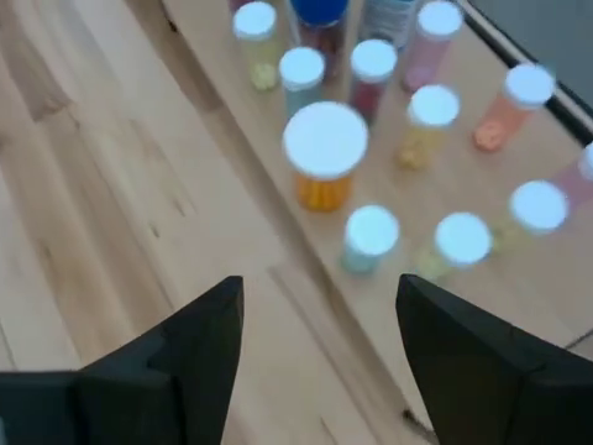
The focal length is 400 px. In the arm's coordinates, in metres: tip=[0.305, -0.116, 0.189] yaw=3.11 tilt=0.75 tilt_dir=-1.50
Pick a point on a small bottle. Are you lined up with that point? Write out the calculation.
Small bottle: at (524, 94)
Where the gripper would land if it went straight down: (324, 349)
Offset right in the picture ≈ 0.117 m
Offset up in the picture ≈ 0.127 m
Picture right, in the arm's axes = (cos(yaw), sin(yaw)) = (cos(3.11), sin(3.11)) = (-1.000, 0.032)
Picture up, in the arm's axes = (-sin(yaw), cos(yaw)) = (-0.032, -1.000)
Move = offset right * picture right + offset up * picture up = 0.117 * (-1.000, 0.032) + 0.127 * (-0.032, -1.000) = (-0.121, -0.123) m
Target = tip + move = (0.305, -0.116) + (-0.121, -0.123) = (0.184, -0.239) m
Length of the move = sqrt((-0.121)^2 + (-0.123)^2) = 0.173 m
Lined up (within 0.02 m)? 0.173 >= 0.02, so no
